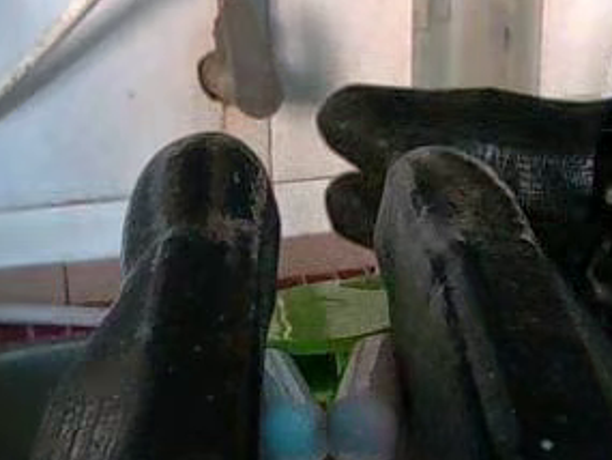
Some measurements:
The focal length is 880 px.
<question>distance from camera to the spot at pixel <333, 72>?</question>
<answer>Maybe 0.540 m.</answer>
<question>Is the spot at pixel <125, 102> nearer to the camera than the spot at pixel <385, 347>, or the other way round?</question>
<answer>The spot at pixel <385, 347>.</answer>
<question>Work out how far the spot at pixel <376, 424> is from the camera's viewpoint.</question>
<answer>The depth is 0.088 m.</answer>
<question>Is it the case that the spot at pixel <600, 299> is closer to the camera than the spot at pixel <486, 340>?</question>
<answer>no</answer>
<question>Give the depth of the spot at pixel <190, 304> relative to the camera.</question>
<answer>About 0.068 m from the camera.</answer>
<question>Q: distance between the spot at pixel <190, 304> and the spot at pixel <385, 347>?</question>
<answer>I get 0.033 m.</answer>
